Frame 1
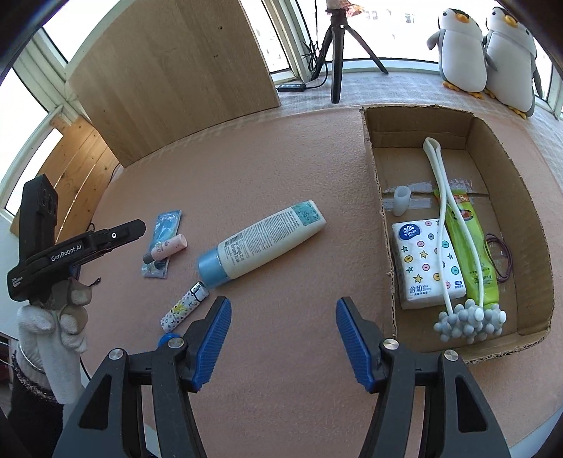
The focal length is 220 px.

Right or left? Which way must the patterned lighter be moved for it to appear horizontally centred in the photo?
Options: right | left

right

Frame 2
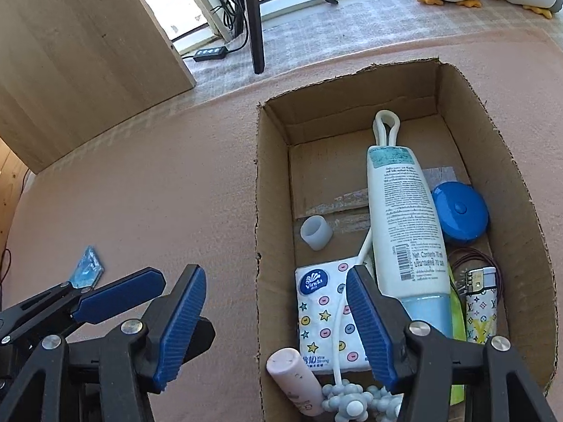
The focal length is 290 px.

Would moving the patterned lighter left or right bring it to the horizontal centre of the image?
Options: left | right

left

